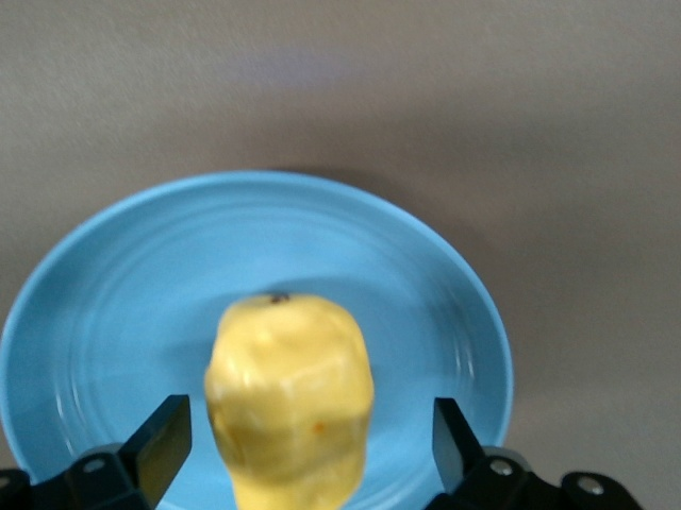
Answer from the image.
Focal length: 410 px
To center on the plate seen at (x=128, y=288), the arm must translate left.
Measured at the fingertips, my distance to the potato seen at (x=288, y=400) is 37 mm.
